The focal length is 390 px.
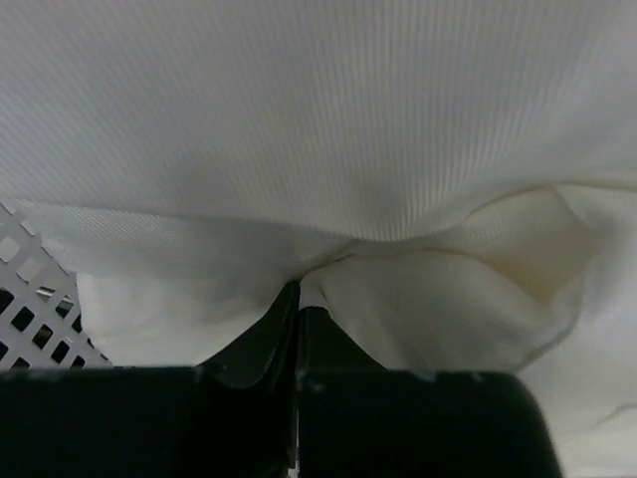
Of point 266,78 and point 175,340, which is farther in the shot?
point 175,340

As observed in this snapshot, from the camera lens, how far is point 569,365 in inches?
4.61

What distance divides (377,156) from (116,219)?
0.243 feet

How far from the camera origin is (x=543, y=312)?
0.372ft

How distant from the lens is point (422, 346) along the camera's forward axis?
0.124 meters

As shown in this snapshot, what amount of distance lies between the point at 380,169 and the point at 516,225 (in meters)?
0.045

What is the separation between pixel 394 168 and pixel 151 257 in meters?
0.078

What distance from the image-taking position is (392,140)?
91 mm

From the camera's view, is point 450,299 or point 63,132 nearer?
point 63,132

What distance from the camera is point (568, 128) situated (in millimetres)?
89

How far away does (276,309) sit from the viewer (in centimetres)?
11.0

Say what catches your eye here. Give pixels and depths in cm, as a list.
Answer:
- skirt (318,119): 8.8 cm

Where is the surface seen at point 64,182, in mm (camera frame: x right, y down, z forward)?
(-63, -15, 97)

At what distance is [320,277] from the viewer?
12.7 centimetres

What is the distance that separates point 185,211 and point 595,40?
0.100 metres

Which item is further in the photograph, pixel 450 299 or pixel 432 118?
pixel 450 299

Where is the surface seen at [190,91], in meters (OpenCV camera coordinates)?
(-0.027, -0.033, 0.084)

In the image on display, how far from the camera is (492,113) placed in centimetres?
8.6
